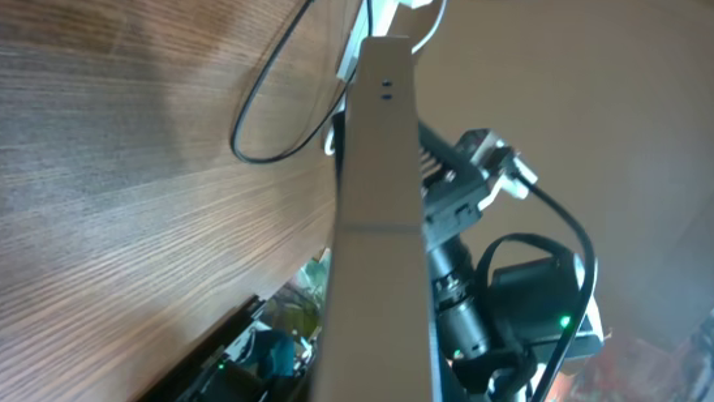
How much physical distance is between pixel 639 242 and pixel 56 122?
0.962 metres

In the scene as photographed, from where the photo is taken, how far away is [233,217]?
406mm

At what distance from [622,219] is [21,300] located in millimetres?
932

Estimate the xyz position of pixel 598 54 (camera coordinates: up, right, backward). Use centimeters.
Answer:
(27.7, 45.7, -76.9)

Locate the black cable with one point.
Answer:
[242, 114]

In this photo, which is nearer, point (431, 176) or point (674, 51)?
point (431, 176)

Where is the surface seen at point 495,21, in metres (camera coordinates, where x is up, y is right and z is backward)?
(0.349, 0.271, -0.804)

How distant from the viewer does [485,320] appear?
1.002 ft

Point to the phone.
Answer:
(377,209)

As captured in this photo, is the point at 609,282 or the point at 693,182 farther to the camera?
the point at 609,282

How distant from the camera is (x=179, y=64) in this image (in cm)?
23.0

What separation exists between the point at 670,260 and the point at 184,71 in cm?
95.6

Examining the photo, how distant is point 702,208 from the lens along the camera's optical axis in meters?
0.782

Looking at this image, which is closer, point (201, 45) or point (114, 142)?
point (114, 142)

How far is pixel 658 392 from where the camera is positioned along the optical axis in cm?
230.5

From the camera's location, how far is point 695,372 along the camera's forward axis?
223.0 cm

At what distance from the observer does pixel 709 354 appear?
219.2 cm

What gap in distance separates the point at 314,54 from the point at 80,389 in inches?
12.62

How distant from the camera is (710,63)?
728 millimetres
